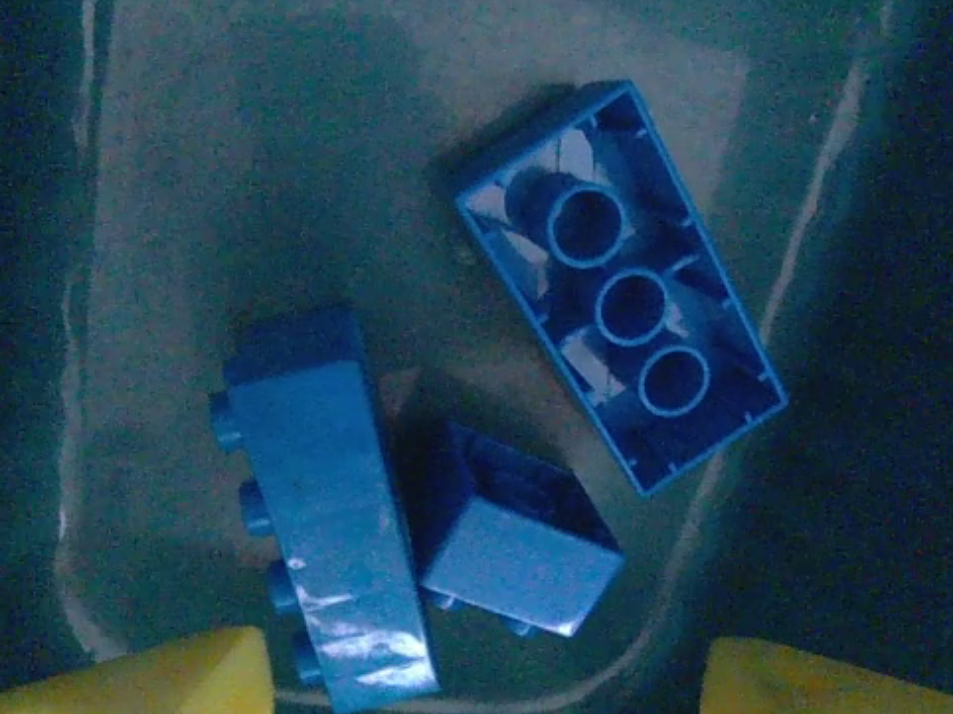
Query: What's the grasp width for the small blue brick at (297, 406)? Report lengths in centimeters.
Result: 2.4
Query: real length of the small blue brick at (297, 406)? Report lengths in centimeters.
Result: 6.9
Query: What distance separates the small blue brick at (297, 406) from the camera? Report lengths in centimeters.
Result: 11.2
